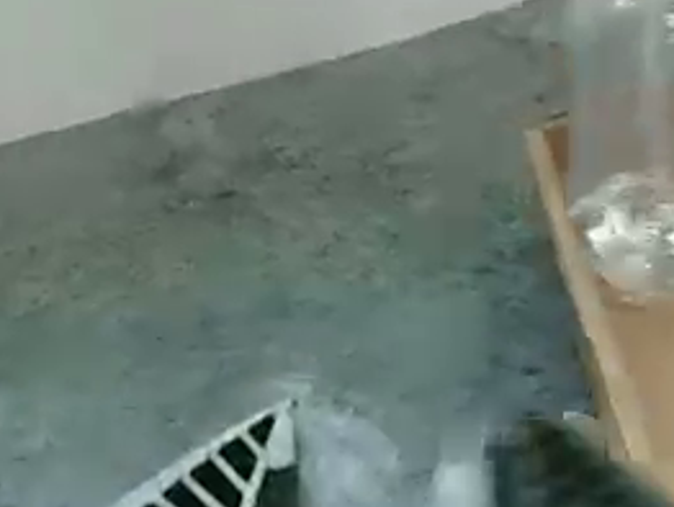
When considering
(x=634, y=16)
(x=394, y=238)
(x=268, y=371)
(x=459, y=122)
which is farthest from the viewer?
(x=459, y=122)

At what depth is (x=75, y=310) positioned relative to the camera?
38.4cm

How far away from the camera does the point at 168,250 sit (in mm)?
399

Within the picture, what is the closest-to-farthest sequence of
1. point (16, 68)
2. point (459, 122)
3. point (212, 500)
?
point (212, 500)
point (459, 122)
point (16, 68)

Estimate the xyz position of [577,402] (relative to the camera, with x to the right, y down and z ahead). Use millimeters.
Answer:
(64, 40, 310)

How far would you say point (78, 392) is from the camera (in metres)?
0.352

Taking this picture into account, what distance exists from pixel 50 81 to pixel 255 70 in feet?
0.271

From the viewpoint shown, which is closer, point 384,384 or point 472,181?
point 384,384

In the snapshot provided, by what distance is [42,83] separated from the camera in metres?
0.470

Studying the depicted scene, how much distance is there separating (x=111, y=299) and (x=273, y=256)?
0.055 metres

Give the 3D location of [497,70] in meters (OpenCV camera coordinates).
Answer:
(0.062, -0.070, 0.447)

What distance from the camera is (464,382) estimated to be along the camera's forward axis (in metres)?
0.324

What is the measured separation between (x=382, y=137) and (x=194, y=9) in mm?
97

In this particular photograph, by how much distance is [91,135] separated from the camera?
1.540 feet

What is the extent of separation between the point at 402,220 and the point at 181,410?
0.101m

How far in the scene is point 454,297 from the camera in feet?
1.156

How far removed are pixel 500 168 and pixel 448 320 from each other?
76 millimetres

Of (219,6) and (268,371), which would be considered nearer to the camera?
(268,371)

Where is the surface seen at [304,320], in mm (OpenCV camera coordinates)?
(-10, 21, 357)

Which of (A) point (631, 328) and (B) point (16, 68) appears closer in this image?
(A) point (631, 328)

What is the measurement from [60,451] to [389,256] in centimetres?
11.8

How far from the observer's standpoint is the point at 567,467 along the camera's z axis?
0.116 metres

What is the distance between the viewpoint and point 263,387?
338mm
